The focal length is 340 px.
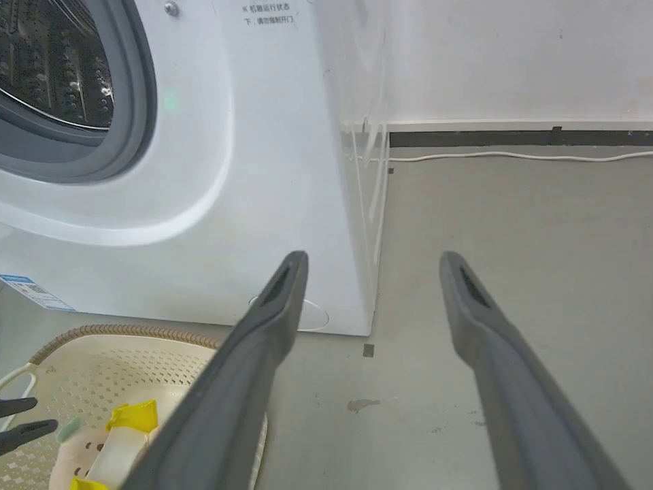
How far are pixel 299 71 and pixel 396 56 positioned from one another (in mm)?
575

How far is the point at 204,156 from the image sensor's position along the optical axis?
1.023 feet

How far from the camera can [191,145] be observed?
30.7 centimetres

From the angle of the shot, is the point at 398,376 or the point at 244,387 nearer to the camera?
the point at 244,387

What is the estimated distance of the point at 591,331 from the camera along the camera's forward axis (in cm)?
47.0

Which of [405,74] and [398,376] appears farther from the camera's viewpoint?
[405,74]

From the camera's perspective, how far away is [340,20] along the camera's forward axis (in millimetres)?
237

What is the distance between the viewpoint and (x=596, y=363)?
0.440m

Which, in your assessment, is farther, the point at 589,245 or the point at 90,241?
the point at 589,245

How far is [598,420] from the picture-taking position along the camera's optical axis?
1.298 ft

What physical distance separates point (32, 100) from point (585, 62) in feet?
2.983

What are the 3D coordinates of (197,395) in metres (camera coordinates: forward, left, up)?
(0.066, 0.025, -0.029)

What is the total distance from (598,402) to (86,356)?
0.699 metres

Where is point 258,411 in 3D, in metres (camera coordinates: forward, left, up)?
(0.071, 0.014, -0.034)

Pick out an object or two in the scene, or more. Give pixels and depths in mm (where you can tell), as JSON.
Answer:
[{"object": "shiny metal drum", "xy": [33, 60], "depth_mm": 427}, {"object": "white cord", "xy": [543, 158]}]

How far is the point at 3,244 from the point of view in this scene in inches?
18.95

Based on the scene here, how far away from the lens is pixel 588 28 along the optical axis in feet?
1.808

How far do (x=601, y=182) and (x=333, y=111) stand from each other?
27.88 inches
